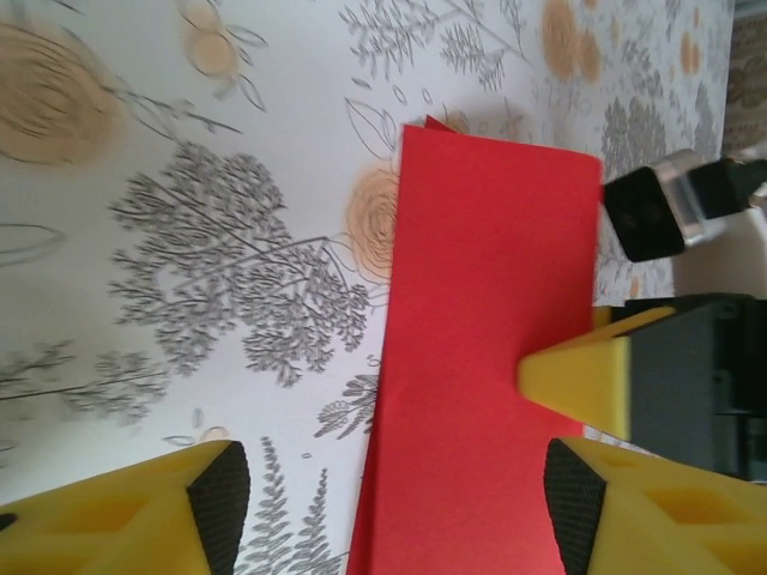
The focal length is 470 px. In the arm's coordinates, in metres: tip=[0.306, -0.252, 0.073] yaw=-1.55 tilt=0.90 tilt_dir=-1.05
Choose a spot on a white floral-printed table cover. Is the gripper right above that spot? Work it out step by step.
White floral-printed table cover: at (200, 149)
Spot straight below the gripper: (245, 402)
Gap right in the image ≈ -0.011 m
Gap up in the image ≈ 0.069 m
Image right, in the arm's axes = (cos(yaw), sin(yaw)) = (cos(-1.55), sin(-1.55)) = (0.021, -1.000)
Image up, in the arm's axes = (-sin(yaw), cos(yaw)) = (1.000, 0.021)
Move = gap right × image right + gap up × image up = -0.011 × (0.021, -1.000) + 0.069 × (1.000, 0.021) = (0.069, 0.012) m
New position = tip + move = (0.306, -0.252) + (0.069, 0.012) = (0.375, -0.240) m
Length of the move = √(0.069² + 0.012²) = 0.070 m
Lined up (within 0.02 m)? 0.070 ≥ 0.02, so no
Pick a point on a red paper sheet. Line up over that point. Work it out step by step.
Red paper sheet: at (496, 242)
Spot straight below the gripper: (245, 402)
Gap right in the image ≈ 0.094 m
Gap up in the image ≈ 0.045 m
Image right, in the arm's axes = (cos(yaw), sin(yaw)) = (cos(-1.55), sin(-1.55)) = (0.021, -1.000)
Image up, in the arm's axes = (-sin(yaw), cos(yaw)) = (1.000, 0.021)
Move = gap right × image right + gap up × image up = 0.094 × (0.021, -1.000) + 0.045 × (1.000, 0.021) = (0.047, -0.093) m
New position = tip + move = (0.306, -0.252) + (0.047, -0.093) = (0.353, -0.345) m
Length of the move = √(0.047² + (-0.093)²) = 0.104 m
Lined up already (within 0.02 m)? 0.104 ≥ 0.02, so no
